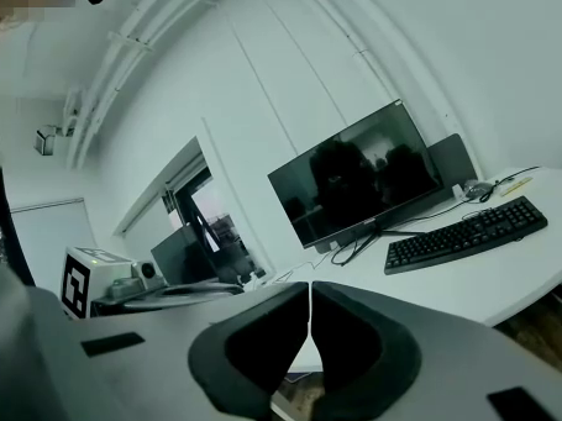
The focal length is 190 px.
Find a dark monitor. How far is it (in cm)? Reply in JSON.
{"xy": [374, 166], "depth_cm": 67.8}
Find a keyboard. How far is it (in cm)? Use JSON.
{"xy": [432, 245], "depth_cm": 45.5}
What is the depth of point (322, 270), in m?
0.750
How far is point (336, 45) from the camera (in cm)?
87.4
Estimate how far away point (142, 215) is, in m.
1.715
